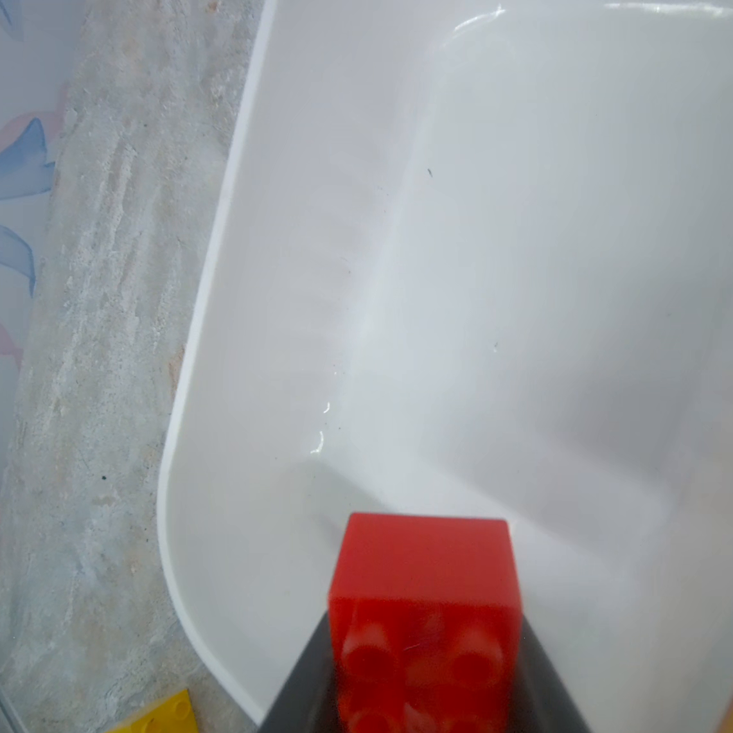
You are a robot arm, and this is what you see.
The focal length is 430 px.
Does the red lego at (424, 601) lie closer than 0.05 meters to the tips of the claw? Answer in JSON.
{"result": true}
